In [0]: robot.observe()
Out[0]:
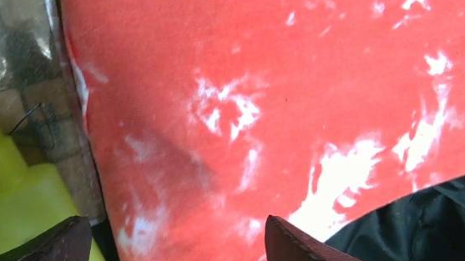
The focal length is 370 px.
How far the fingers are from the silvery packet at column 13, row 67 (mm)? Roughly 99 mm
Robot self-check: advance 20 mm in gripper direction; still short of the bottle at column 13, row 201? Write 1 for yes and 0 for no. 0
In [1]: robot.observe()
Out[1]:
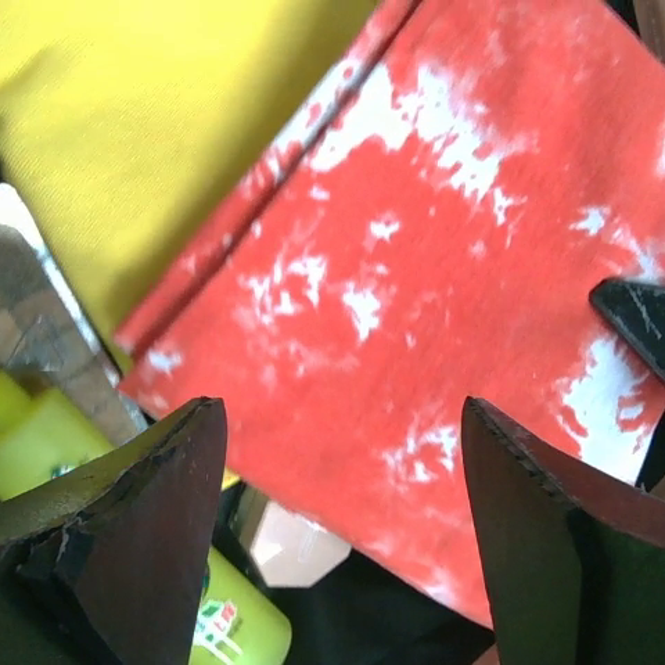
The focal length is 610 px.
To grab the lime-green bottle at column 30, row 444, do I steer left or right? Left
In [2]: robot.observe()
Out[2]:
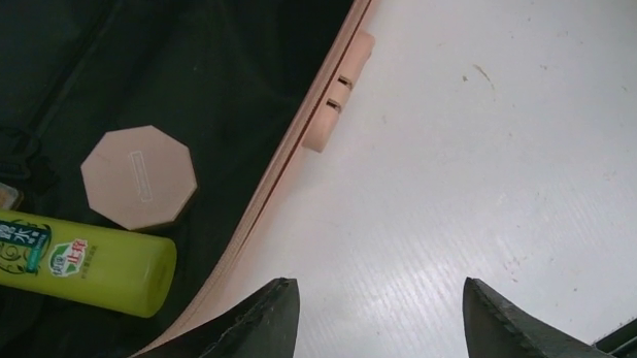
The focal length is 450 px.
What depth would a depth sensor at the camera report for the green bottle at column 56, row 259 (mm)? Roughly 253 mm
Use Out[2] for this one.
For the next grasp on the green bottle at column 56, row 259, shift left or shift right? Left
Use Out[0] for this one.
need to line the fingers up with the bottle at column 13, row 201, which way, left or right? Left
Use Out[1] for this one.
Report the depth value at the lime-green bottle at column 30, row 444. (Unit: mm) Roughly 231 mm
